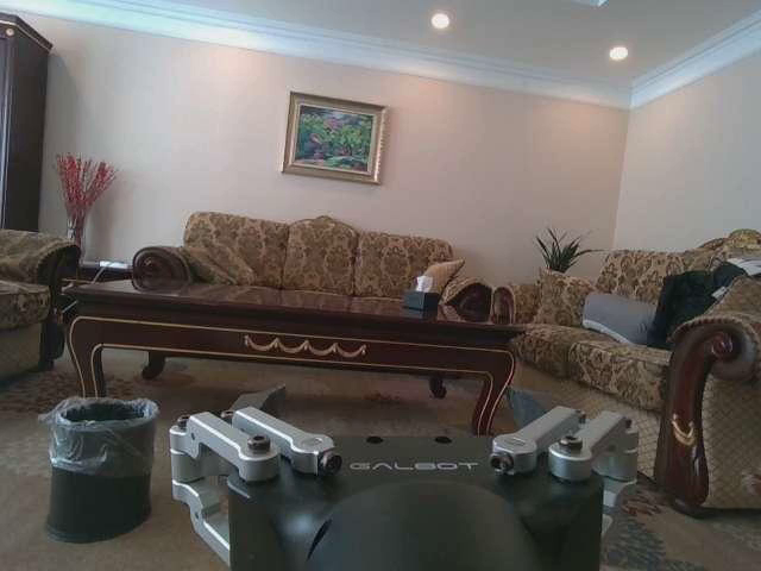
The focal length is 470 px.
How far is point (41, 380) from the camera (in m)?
2.16
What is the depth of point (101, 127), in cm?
360.0
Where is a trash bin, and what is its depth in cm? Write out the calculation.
Pixel: (99, 465)
Opposite edges: (100, 540), (105, 398)
Span in the image = √((105 − 100)² + (540 − 398)²) = 142 px
True span ≈ 34.7 cm
Depth = focal length × true span ÷ span in the image = 470 × 34.7 ÷ 142 = 114.9 cm
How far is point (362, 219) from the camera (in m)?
3.91
